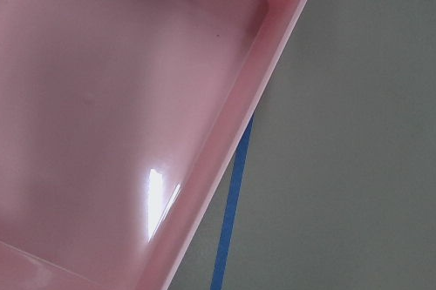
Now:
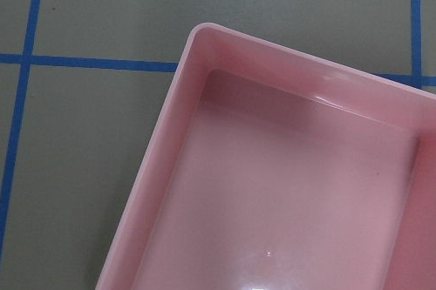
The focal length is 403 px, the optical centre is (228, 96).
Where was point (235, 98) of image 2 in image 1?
out of view
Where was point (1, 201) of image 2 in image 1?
out of view
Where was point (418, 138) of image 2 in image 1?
[265, 1]
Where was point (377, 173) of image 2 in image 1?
[216, 34]
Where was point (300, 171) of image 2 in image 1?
[134, 20]
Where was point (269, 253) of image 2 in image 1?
[87, 101]
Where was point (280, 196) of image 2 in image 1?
[108, 44]
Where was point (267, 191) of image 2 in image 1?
[94, 37]
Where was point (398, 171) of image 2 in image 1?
[240, 35]
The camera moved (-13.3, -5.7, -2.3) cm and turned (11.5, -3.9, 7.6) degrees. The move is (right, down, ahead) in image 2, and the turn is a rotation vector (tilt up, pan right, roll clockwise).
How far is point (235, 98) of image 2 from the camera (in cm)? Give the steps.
In image 1: out of view, so can't triangulate
Depth ≈ 40.9 cm
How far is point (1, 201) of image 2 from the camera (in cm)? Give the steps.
In image 1: out of view, so can't triangulate
Depth ≈ 39.6 cm
